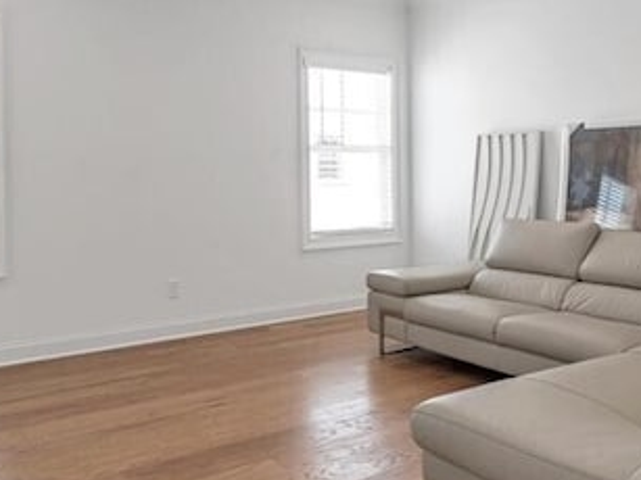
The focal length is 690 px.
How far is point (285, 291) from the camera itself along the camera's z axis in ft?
18.9

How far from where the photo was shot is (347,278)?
6100 mm

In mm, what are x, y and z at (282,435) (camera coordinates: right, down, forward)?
(-169, 901, 3354)

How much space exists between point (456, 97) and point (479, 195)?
2.99ft

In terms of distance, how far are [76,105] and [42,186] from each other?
23.2 inches

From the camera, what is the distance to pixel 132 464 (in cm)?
310

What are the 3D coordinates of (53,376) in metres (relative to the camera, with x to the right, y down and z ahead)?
(-1.61, 0.81, 4.38)

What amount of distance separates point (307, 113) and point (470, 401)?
150 inches

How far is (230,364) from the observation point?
456 cm

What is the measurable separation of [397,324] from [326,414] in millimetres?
1125

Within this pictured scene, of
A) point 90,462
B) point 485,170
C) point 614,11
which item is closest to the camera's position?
point 90,462

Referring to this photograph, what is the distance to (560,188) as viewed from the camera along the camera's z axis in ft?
15.9

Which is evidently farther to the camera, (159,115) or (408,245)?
(408,245)

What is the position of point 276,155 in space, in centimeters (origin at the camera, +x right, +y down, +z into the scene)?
(-35, -69, 562)

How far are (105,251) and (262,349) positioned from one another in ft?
4.21

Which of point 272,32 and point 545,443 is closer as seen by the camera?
point 545,443

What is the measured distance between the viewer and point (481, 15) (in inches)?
218

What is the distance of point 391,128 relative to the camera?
627 centimetres

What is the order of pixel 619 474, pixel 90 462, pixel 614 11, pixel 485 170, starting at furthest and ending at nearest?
pixel 485 170 > pixel 614 11 > pixel 90 462 > pixel 619 474

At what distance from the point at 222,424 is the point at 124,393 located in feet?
2.65

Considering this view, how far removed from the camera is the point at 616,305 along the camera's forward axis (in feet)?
12.5

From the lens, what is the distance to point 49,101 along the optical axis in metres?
4.63

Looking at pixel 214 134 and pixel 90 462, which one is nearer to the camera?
pixel 90 462
